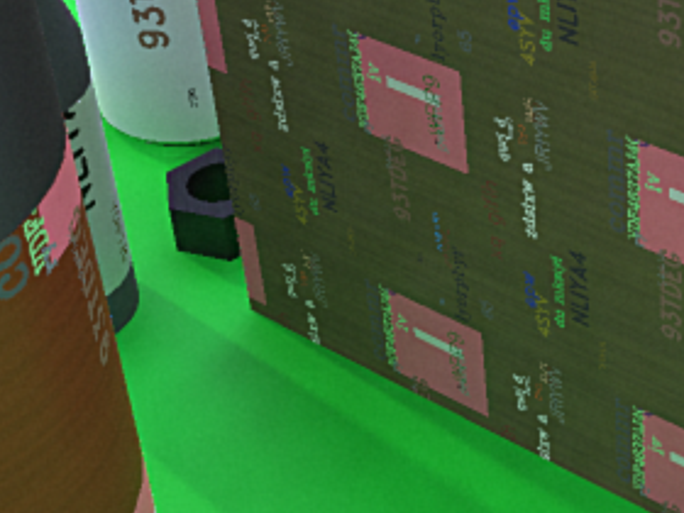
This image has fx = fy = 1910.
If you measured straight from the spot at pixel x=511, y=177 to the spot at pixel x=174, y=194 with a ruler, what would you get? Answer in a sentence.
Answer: The segment joining the spot at pixel x=511, y=177 and the spot at pixel x=174, y=194 has a length of 0.163 m.
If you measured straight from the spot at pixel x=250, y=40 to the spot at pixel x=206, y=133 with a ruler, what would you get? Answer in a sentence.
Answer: The segment joining the spot at pixel x=250, y=40 and the spot at pixel x=206, y=133 has a length of 0.138 m.
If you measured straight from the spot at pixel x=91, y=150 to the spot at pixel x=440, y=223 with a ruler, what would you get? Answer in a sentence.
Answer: The segment joining the spot at pixel x=91, y=150 and the spot at pixel x=440, y=223 has a length of 0.108 m.
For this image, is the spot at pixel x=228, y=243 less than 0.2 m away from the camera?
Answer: No
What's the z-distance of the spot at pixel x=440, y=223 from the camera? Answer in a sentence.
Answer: The spot at pixel x=440, y=223 is at a depth of 0.477 m.
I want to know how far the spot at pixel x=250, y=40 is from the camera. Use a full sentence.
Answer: The camera's distance to the spot at pixel x=250, y=40 comes out to 0.489 m.
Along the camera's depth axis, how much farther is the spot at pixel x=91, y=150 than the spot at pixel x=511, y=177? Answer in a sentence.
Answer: With the spot at pixel x=511, y=177 set to zero depth, the spot at pixel x=91, y=150 sits at 0.078 m.
